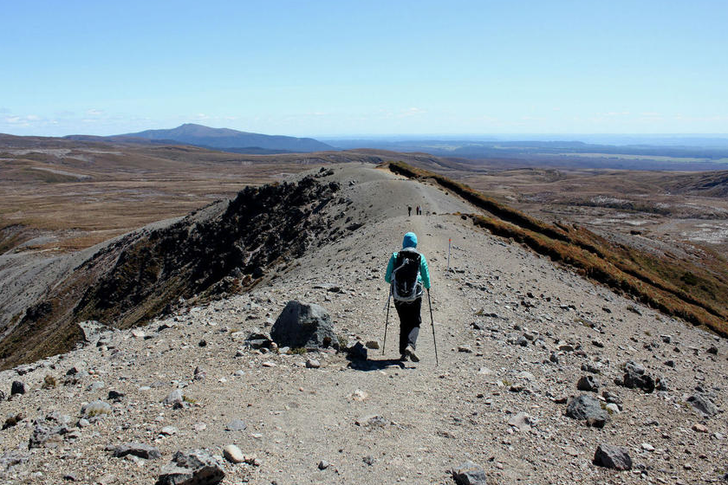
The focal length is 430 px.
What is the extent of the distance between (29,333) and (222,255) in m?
22.2

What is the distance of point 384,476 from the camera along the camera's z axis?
17.8 feet

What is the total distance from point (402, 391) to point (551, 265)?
67.5ft

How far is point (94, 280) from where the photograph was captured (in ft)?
157

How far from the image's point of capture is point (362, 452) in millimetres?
5937

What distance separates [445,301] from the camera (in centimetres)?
1465

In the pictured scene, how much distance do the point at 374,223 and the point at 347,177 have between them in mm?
16580

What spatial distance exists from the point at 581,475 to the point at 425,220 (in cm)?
2287

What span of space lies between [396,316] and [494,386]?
4.83 meters

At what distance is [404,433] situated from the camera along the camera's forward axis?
6470 mm

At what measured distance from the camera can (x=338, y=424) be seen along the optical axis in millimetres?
6660

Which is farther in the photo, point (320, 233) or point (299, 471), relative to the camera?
point (320, 233)

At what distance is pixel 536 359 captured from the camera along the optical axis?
10.4 m

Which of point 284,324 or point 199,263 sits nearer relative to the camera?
point 284,324

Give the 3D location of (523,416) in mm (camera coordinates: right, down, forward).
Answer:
(2672, 2905, 7205)

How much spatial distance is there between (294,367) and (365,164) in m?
46.4

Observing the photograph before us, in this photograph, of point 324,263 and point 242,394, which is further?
point 324,263

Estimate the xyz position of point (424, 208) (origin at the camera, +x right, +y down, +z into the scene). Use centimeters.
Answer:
(484, -276, 3450)

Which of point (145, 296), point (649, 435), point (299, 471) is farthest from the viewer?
point (145, 296)

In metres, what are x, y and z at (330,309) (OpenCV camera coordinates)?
(-1.01, 2.02, 12.89)

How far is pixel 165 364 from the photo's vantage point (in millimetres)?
9309

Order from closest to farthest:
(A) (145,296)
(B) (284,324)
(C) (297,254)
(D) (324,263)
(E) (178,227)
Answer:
(B) (284,324) → (D) (324,263) → (C) (297,254) → (A) (145,296) → (E) (178,227)

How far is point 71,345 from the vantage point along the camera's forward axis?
31774mm
